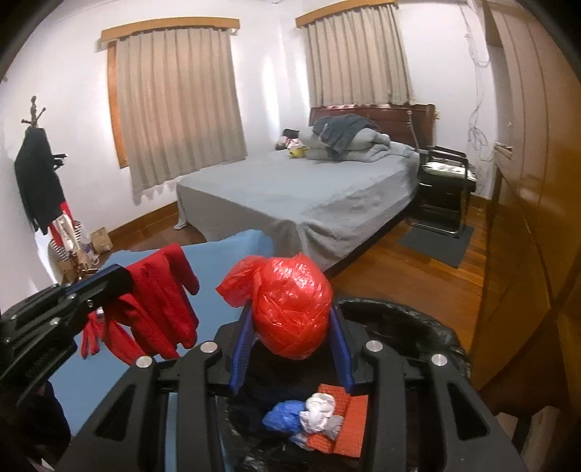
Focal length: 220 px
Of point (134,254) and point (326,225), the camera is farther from point (326,225).
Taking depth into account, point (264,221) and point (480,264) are 55.6 inches apart.
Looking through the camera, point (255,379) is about 11.7 inches away.
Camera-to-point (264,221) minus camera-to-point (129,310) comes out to 34.3 inches.
